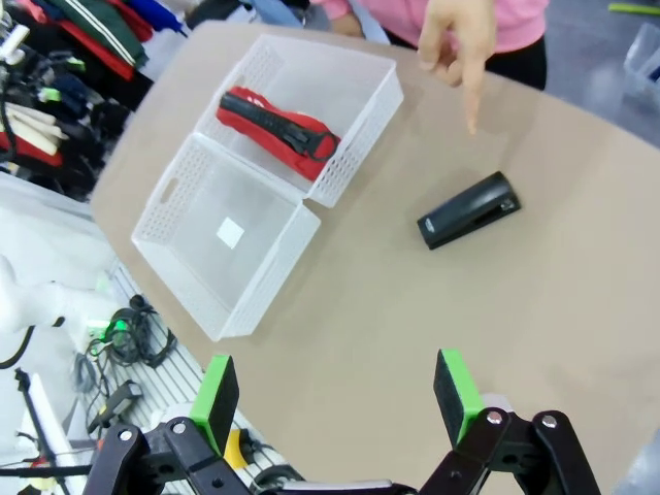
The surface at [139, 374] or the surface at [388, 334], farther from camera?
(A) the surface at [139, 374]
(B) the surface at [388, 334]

(A)

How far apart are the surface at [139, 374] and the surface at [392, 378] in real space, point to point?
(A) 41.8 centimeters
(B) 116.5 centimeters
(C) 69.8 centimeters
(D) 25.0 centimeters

(C)

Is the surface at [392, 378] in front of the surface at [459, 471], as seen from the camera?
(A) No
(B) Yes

(A)

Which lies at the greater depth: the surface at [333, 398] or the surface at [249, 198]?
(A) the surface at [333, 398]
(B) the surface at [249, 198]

(B)

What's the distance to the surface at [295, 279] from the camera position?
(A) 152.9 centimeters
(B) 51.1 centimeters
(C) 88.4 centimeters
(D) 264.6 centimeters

(B)

